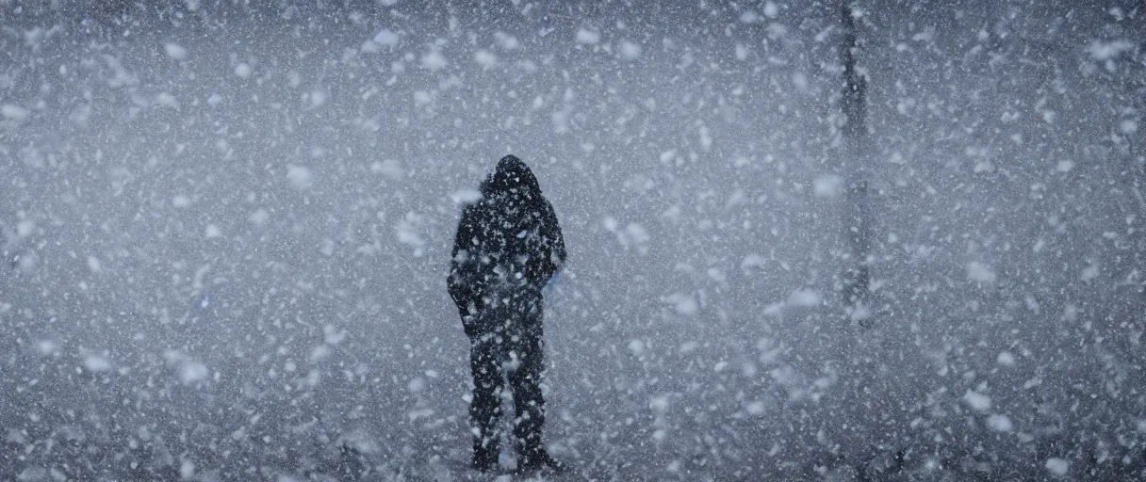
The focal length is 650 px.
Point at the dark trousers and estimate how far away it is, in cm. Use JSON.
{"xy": [511, 364], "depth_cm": 363.7}
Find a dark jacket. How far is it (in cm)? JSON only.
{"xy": [504, 238], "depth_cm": 359.0}
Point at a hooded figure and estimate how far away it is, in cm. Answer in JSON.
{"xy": [507, 305], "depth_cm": 362.7}
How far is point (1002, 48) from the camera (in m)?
3.511
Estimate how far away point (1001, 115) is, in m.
3.525
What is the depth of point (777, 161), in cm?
357.0
